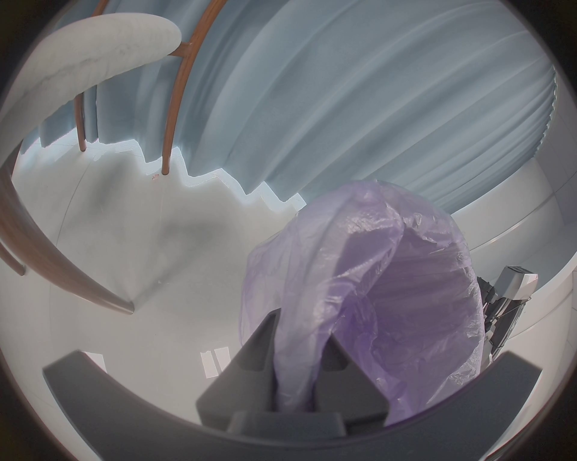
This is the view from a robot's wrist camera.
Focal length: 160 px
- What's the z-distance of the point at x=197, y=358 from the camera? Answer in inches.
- Roughly 11.1 in.
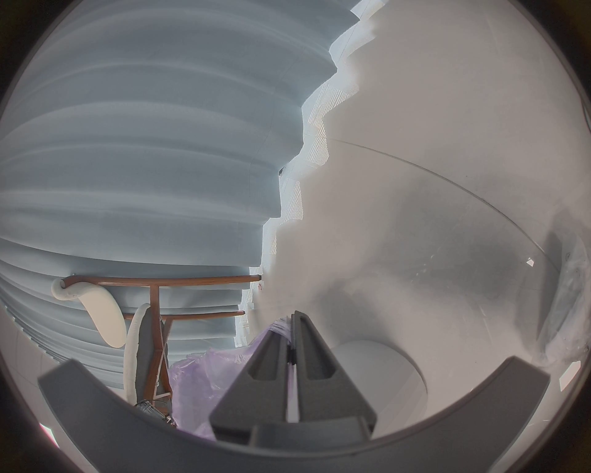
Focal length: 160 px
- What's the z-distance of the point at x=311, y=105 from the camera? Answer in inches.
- Roughly 14.3 in.
